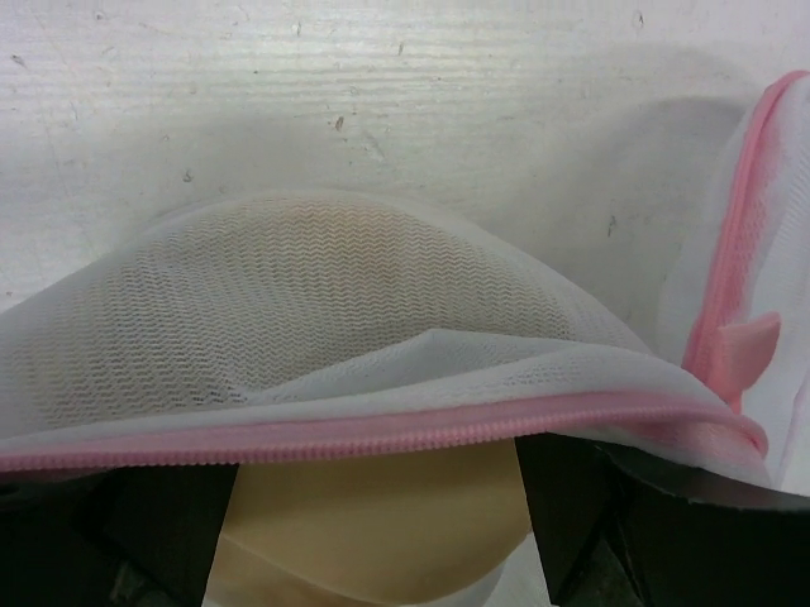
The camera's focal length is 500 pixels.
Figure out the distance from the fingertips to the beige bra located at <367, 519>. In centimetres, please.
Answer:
4 centimetres
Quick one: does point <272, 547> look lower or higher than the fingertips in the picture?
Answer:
lower
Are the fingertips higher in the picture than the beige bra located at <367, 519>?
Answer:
yes
